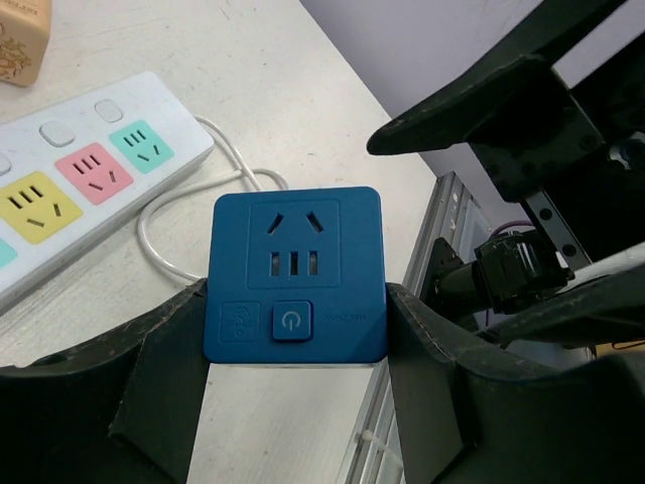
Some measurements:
If you flipped this picture across its horizontal axis, on which side of the power strip @ <86, 160> would the blue cube plug @ <296, 271> be: left or right?
=> right
Suppose I flip the picture like a mirror. Where does the power strip @ <86, 160> land relative to the blue cube plug @ <296, 271>: left or right?
=> right
Considering only the blue cube plug @ <296, 271> and the power strip @ <86, 160>, is the power strip @ <86, 160> in the foreground or the background?
=> the background
Someone ordered these by distance from the lens, farthest first: the power strip @ <86, 160>, then the blue cube plug @ <296, 271>. Is that correct or wrong?
=> correct
